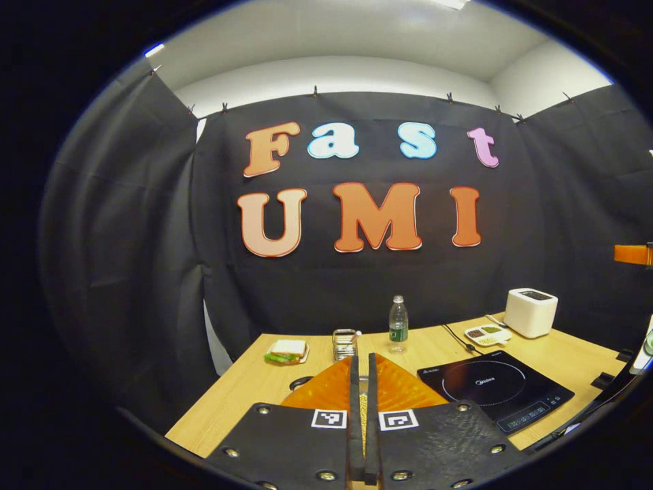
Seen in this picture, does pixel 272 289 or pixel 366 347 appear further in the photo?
pixel 272 289

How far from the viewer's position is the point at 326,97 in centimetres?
83.0

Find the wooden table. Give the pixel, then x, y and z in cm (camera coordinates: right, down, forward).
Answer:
[243, 388], at (-24.5, 43.2, 43.9)

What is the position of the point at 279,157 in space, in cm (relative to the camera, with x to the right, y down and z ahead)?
(-21.9, -43.1, 87.4)

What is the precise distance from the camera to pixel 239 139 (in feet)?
2.808

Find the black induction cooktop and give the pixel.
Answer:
(494,395)

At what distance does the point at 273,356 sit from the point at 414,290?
0.629 m

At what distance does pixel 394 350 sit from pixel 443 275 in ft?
1.368

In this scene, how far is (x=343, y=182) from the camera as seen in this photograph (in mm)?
880

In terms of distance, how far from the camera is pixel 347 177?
0.877 meters

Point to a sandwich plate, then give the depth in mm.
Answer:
(286, 350), 614 mm

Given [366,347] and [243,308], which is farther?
[243,308]

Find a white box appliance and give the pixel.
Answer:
(530,312)

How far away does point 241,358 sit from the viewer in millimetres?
612

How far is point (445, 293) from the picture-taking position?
2.660ft

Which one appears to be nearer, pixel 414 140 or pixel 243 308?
pixel 414 140

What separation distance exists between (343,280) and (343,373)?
815mm

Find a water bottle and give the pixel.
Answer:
[397, 323]

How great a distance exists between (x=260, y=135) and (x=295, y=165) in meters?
0.257

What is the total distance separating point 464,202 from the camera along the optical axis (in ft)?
2.456

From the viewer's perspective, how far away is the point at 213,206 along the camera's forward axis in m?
0.889

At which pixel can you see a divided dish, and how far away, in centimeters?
(486,333), 56.7 centimeters

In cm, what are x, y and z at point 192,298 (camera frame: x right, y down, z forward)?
(-58.3, 24.9, 77.7)
